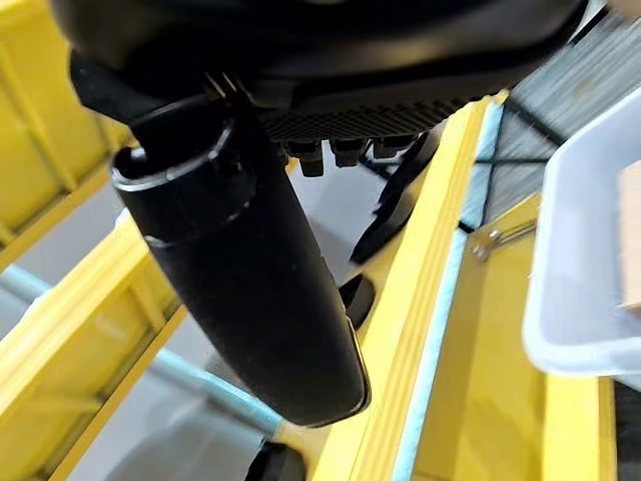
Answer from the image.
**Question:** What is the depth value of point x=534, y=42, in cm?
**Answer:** 4.5 cm.

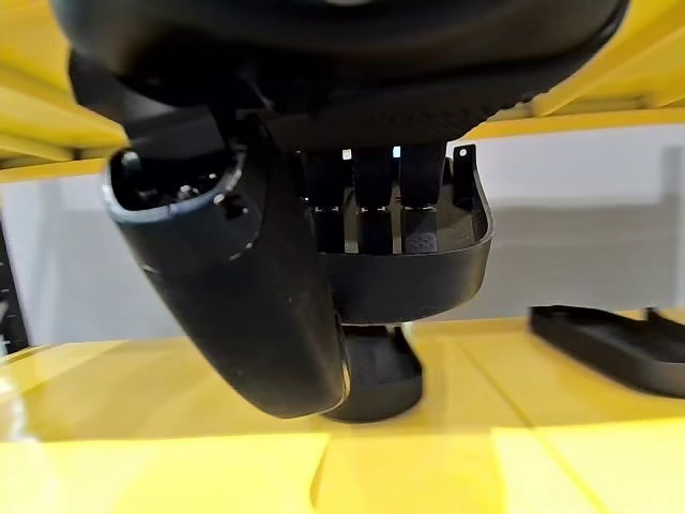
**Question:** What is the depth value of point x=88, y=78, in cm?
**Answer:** 5.0 cm.

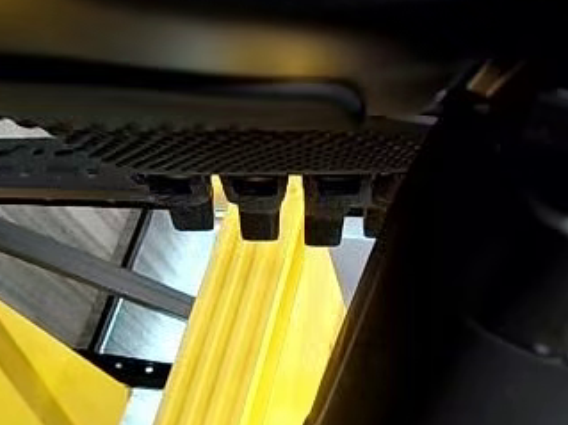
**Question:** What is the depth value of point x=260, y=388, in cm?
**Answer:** 25.4 cm.

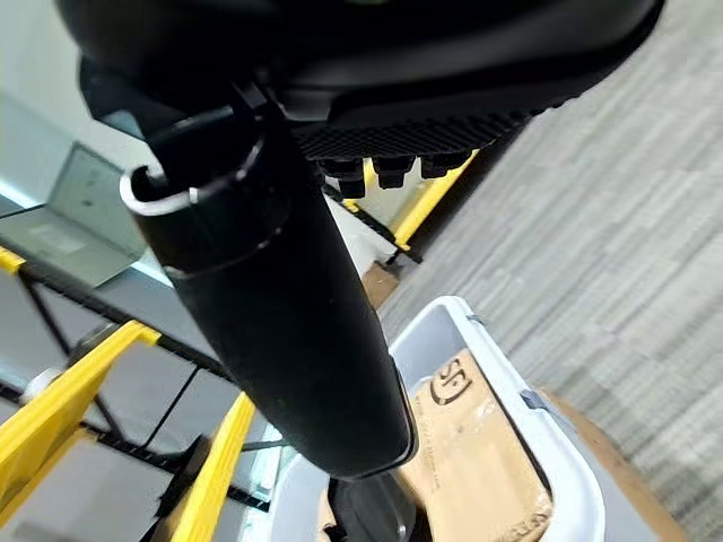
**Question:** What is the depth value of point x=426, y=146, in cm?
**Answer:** 6.7 cm.

